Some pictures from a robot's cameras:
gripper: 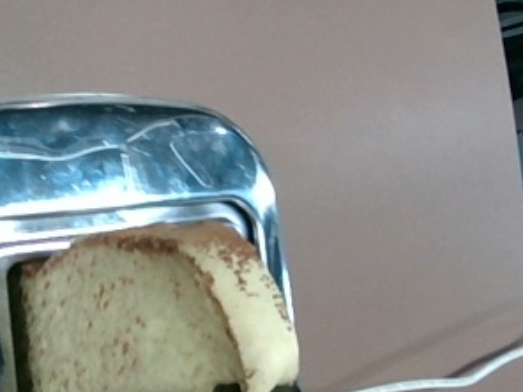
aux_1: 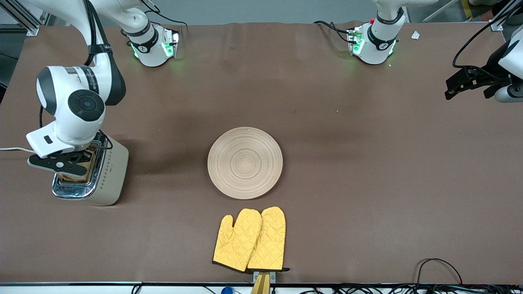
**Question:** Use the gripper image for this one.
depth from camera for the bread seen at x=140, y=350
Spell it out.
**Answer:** nineteen centimetres

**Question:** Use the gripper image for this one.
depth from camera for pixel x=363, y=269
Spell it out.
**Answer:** fifty-seven centimetres

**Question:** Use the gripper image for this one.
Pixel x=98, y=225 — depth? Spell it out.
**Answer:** twenty-four centimetres

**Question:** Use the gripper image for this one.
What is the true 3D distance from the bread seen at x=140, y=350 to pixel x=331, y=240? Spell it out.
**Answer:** thirty-eight centimetres

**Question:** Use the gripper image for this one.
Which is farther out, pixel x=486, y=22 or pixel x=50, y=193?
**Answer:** pixel x=486, y=22

